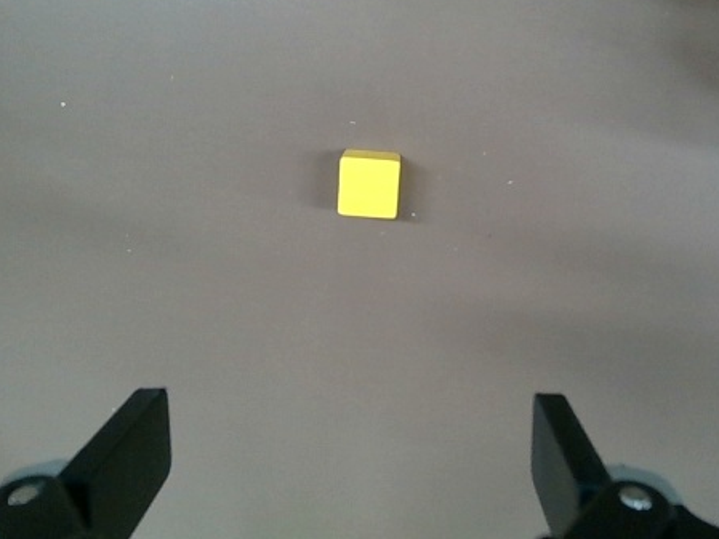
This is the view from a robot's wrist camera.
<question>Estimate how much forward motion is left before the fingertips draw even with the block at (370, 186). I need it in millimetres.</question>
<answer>That'd be 359 millimetres.</answer>
